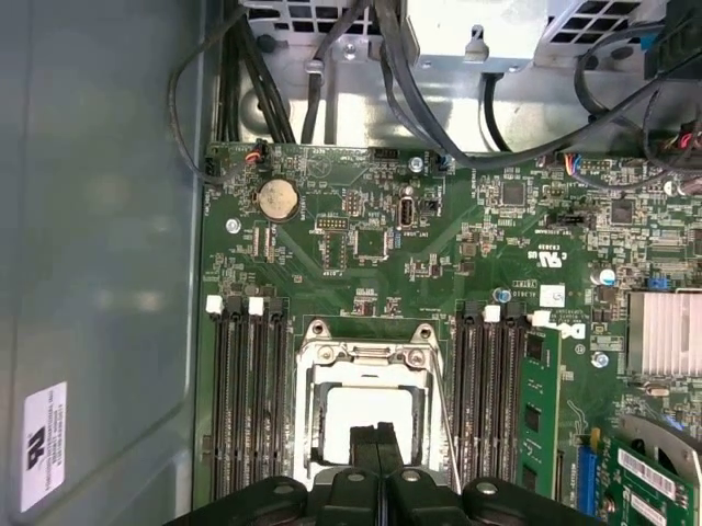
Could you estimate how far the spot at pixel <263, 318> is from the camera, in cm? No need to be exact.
That's 22 centimeters.

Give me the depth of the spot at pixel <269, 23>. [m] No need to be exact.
About 0.23 meters.

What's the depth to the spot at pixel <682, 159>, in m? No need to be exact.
About 0.22 meters from the camera.

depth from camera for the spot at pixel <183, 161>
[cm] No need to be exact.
21 centimeters or so.

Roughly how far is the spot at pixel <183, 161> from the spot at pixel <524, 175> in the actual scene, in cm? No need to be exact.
~17 centimeters

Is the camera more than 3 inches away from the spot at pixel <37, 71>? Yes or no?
yes

